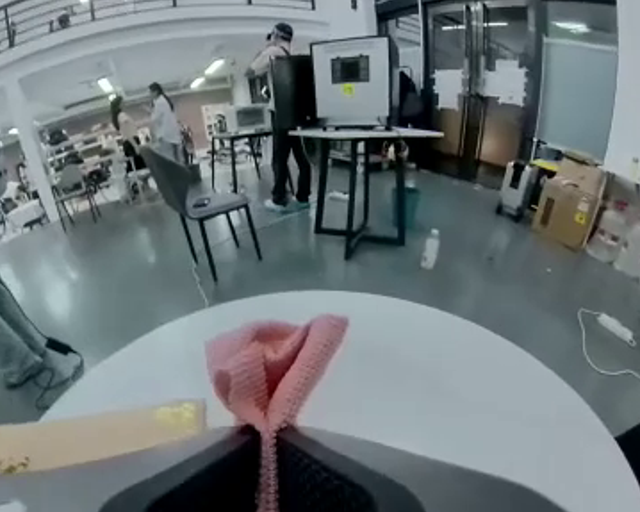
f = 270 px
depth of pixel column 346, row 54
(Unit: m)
1.33 meters
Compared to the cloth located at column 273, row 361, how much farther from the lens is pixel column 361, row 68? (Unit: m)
1.25 meters
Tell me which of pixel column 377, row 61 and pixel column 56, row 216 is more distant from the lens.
Pixel column 56, row 216
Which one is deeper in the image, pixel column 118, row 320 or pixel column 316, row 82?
Pixel column 316, row 82
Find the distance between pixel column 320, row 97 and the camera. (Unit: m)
1.48 meters
